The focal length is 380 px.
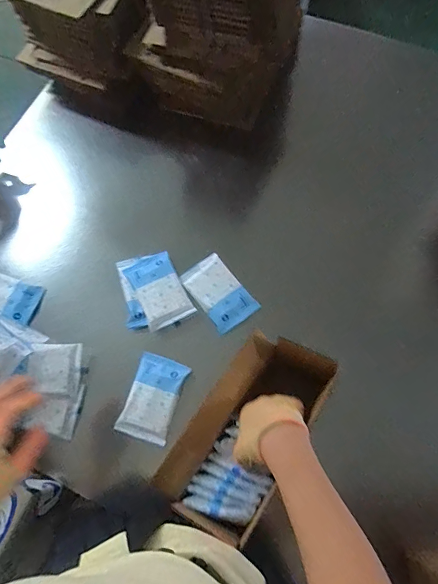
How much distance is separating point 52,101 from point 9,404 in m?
0.694

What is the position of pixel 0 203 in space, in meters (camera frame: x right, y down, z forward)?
(-0.444, -0.179, 0.763)

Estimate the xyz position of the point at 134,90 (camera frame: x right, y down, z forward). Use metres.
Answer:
(-0.170, -0.407, 0.759)

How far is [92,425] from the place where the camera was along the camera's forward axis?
2.551ft

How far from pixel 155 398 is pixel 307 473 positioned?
30.0 cm

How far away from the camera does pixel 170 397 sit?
24.00 inches

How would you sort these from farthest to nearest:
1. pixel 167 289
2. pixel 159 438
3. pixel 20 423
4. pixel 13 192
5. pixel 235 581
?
1. pixel 13 192
2. pixel 167 289
3. pixel 159 438
4. pixel 20 423
5. pixel 235 581

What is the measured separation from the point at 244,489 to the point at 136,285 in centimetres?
37.3

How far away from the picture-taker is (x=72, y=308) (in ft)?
2.331

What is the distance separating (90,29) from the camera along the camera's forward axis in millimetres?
686

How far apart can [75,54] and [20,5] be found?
0.113 m

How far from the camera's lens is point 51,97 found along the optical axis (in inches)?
32.63

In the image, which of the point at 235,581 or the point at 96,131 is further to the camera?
the point at 96,131

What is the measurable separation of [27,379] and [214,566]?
0.287 m

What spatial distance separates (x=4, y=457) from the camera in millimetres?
405

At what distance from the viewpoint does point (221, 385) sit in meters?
0.487

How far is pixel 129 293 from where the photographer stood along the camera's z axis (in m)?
0.676

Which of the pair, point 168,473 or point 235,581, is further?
point 168,473

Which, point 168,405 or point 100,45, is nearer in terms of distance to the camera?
point 168,405

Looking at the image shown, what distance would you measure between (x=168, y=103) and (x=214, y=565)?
760 millimetres

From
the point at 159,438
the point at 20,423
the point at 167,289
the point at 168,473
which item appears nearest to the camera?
the point at 20,423

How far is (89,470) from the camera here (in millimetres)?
752

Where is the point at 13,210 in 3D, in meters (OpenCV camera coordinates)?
(-0.417, -0.165, 0.760)
